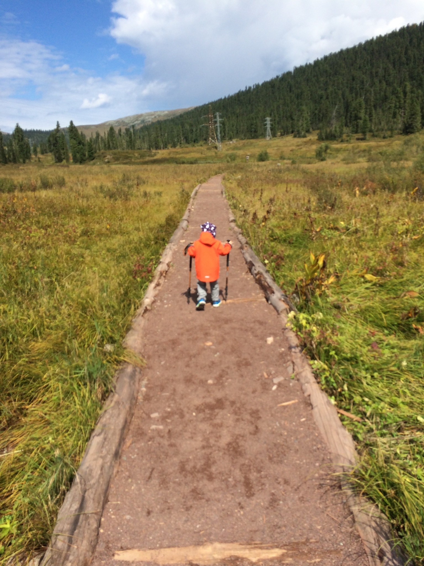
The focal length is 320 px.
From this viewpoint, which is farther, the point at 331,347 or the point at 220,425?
the point at 331,347

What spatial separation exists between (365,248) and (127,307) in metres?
5.46

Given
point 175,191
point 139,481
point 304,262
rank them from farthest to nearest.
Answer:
point 175,191 > point 304,262 > point 139,481

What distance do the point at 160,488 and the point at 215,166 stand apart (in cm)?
3952

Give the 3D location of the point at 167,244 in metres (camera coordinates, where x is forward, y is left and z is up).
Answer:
(9.02, 1.25, 1.06)

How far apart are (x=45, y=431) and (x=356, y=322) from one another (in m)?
4.02

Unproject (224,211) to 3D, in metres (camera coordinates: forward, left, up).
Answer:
(13.62, -0.52, 3.04)

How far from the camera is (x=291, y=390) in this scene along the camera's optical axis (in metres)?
3.73

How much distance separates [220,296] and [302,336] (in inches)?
88.1

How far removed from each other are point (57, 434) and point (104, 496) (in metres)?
0.76

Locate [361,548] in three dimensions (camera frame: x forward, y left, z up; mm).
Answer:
(2154, -1003, -1775)

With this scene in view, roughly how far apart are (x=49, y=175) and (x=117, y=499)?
2724 cm

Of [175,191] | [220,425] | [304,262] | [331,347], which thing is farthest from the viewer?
[175,191]

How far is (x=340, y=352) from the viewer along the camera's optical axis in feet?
12.7

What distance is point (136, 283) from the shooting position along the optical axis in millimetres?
6441

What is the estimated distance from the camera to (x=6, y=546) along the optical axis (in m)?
2.15

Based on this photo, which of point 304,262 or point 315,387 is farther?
point 304,262

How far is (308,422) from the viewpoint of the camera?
3.30m

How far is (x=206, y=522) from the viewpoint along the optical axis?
2424mm

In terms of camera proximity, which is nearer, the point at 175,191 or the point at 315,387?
the point at 315,387

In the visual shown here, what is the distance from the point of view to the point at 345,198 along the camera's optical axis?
12703mm

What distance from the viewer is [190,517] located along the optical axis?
8.09 feet

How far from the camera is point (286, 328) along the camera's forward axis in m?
4.79
